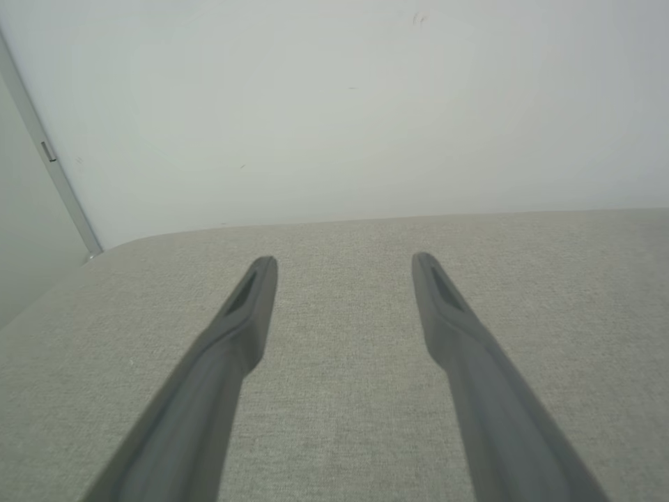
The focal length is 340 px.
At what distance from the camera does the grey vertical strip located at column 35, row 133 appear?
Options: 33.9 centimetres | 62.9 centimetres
62.9 centimetres
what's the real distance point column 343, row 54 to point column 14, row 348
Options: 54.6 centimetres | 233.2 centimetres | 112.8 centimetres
54.6 centimetres
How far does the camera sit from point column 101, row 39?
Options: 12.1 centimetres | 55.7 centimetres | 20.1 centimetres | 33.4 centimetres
55.7 centimetres
